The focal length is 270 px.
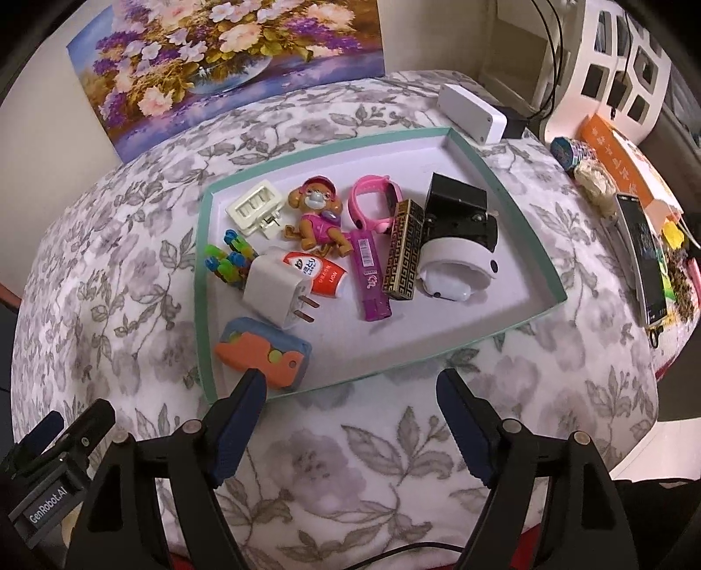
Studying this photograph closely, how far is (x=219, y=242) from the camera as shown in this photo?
25.0 cm

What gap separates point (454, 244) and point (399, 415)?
0.125 m

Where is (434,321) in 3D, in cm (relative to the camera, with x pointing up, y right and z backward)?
(-1.6, 6.6, -19.9)

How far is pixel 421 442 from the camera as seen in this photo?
6.63 inches

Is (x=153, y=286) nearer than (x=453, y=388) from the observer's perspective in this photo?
No

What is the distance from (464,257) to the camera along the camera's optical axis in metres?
0.167

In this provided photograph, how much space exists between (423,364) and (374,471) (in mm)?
87

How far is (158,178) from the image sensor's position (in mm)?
305

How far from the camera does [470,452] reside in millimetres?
73

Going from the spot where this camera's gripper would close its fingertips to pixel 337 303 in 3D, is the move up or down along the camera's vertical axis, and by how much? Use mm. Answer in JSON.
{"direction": "up", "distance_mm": 35}

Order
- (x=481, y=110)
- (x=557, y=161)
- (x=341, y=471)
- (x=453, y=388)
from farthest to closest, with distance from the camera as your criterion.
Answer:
(x=557, y=161)
(x=481, y=110)
(x=341, y=471)
(x=453, y=388)

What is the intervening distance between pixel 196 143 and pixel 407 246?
408mm

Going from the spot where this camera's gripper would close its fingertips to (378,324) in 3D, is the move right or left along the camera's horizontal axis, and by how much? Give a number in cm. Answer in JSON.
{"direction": "right", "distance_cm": 2.1}

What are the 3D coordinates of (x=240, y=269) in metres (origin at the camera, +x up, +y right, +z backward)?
(0.025, -0.086, -0.202)

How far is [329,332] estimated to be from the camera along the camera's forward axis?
205 mm

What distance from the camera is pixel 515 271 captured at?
0.207m

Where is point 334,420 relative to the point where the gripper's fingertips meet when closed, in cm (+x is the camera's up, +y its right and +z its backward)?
(-5.0, -1.1, -5.2)

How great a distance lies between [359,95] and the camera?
34.3 centimetres

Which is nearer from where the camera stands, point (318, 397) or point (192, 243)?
point (318, 397)

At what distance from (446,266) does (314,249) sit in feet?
0.361

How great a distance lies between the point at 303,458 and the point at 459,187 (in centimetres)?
24.6

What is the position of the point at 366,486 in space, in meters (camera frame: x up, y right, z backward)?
(-0.133, 0.012, -0.160)

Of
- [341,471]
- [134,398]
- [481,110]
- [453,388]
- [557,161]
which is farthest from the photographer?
[557,161]

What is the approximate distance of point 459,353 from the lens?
18.9cm

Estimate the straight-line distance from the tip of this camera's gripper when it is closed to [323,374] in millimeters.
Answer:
69

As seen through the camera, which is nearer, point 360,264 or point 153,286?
point 360,264

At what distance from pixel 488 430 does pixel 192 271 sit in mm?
281
